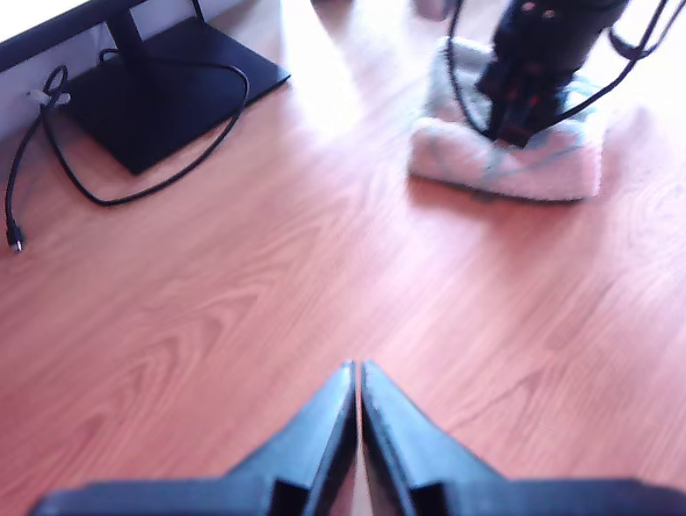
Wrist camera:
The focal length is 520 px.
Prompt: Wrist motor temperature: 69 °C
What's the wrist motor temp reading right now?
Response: The wrist motor is at 69 °C.

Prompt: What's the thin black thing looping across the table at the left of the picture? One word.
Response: Cable

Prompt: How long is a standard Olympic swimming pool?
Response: An Olympic swimming pool is 50 metres long.

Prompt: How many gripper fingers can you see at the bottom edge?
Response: Two fingers

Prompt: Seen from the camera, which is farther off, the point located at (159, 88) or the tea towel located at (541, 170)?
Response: The point located at (159, 88)

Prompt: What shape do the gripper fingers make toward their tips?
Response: Tapered to a point

